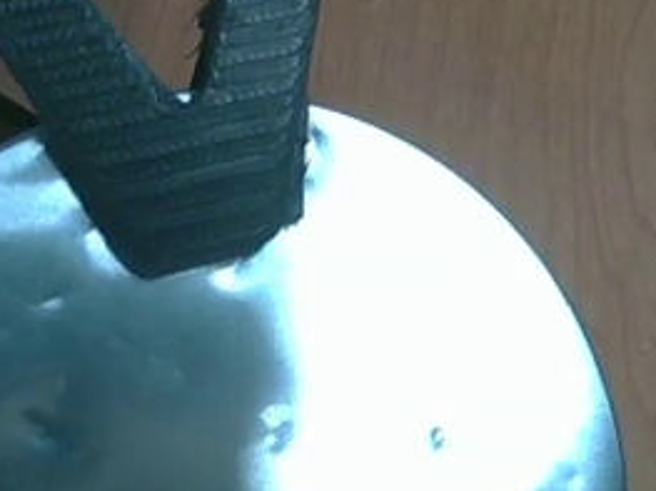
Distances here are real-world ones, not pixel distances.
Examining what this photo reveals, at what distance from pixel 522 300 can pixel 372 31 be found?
22.0 cm

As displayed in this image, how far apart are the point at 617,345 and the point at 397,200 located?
0.187 metres

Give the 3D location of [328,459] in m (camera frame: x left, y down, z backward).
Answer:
(0.000, 0.020, -0.094)

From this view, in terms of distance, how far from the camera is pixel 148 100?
0.294ft

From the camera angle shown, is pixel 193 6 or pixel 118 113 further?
pixel 193 6

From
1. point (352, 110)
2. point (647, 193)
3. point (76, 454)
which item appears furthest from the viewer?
point (352, 110)

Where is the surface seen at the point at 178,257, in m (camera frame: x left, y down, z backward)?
(0.014, 0.001, -0.093)

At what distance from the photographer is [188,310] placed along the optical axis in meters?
0.093

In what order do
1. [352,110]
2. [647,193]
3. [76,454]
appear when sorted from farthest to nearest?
[352,110] > [647,193] > [76,454]

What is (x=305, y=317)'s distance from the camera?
0.313 ft

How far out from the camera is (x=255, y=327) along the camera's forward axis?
3.71 inches

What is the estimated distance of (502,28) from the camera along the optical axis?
297 millimetres

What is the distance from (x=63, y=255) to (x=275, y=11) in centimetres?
3.1

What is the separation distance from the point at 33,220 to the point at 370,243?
1.30 inches

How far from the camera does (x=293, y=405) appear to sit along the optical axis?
9.4cm

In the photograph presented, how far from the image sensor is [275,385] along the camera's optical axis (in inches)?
3.69

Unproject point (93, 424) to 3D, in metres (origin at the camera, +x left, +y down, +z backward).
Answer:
(0.022, 0.016, -0.090)

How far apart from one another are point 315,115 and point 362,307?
0.065 feet

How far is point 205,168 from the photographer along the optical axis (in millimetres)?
91

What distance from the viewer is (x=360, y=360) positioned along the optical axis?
0.315 ft

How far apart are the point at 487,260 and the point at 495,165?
0.193 m

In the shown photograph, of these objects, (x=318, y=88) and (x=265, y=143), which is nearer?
(x=265, y=143)
